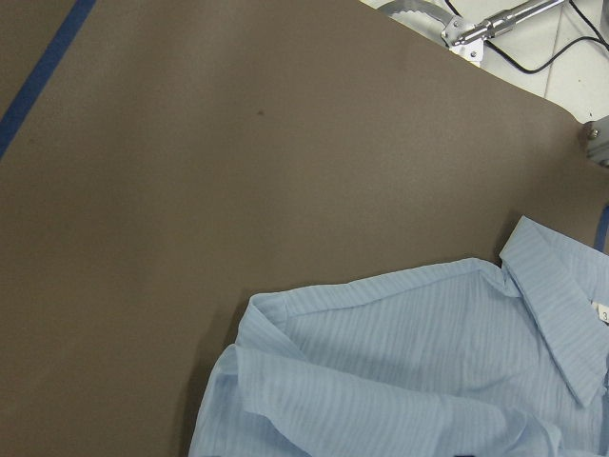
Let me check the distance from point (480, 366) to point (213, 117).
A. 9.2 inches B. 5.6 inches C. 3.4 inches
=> A.
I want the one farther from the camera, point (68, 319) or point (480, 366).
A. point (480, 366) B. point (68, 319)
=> A.
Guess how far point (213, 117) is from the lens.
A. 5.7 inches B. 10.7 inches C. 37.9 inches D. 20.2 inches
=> B.
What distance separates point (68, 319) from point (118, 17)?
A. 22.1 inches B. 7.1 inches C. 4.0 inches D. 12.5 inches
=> B.
